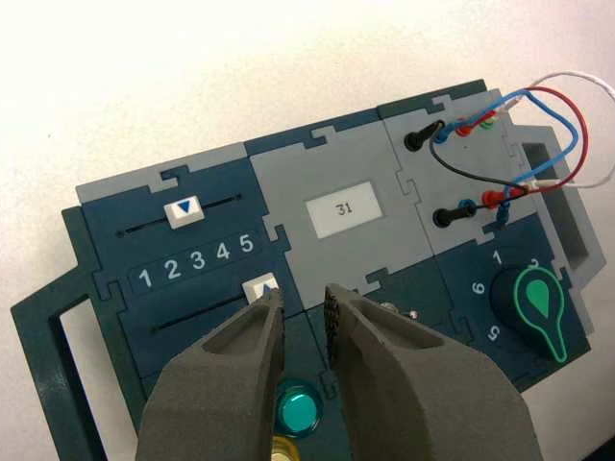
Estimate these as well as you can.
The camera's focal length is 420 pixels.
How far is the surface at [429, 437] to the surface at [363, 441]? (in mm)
My estimate is 43 mm.
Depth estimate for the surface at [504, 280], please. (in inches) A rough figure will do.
Around 12 in.
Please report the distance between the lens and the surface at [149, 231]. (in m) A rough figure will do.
It's 0.23 m away.
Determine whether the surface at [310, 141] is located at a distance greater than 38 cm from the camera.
Nope
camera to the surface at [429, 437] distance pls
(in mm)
Around 70 mm.
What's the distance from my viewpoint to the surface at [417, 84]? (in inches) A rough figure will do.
Close to 16 in.
